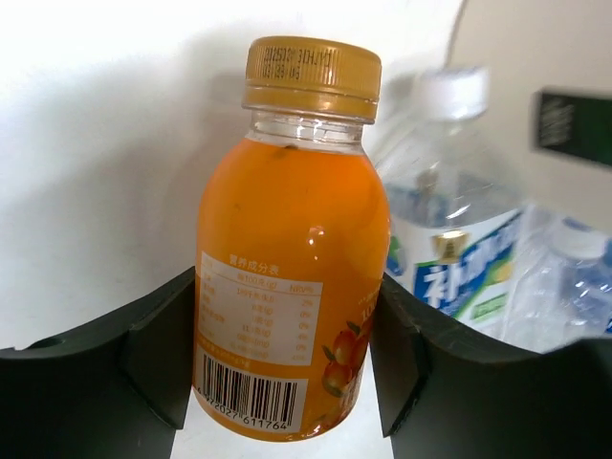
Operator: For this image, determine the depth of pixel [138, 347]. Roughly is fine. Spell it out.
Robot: nine centimetres
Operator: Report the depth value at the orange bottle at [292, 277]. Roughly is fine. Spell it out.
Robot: ten centimetres
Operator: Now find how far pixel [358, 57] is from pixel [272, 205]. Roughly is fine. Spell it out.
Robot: four centimetres
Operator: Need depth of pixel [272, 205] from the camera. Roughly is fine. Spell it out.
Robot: ten centimetres
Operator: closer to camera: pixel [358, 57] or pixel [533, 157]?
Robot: pixel [358, 57]
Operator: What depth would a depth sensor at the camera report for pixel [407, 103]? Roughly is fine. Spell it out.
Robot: twenty centimetres
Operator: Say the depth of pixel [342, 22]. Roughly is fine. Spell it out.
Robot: seventeen centimetres
